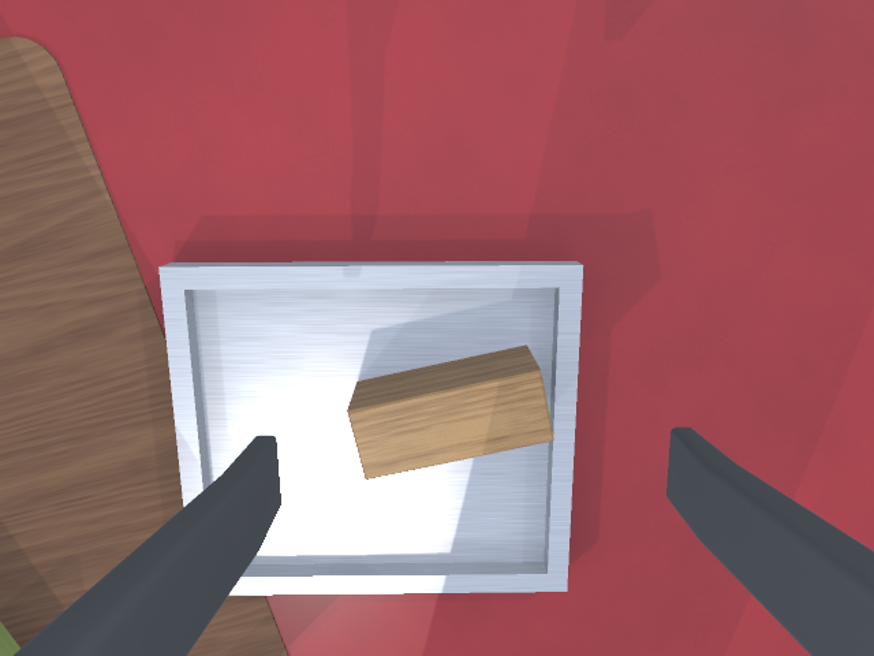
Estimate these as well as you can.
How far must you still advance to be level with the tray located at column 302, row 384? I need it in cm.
Still 7.9cm.
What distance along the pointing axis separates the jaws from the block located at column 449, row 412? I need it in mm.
Still 48mm.
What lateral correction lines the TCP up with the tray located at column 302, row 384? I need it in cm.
5.7cm to the left to line up with the tray located at column 302, row 384.
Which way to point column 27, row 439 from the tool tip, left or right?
Pretty sure it's left.
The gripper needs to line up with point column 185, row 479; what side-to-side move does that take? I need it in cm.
9.9cm to the left, more or less.
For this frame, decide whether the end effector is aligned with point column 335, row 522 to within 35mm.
No
